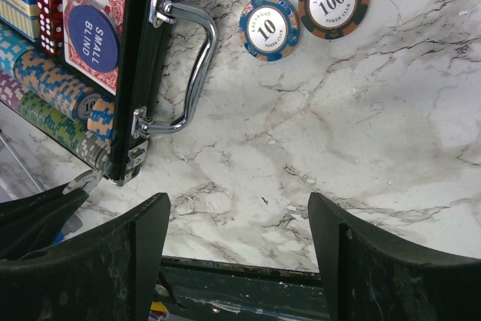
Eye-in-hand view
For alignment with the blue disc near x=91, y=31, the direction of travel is left.
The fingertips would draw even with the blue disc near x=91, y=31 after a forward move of 0.128 metres.
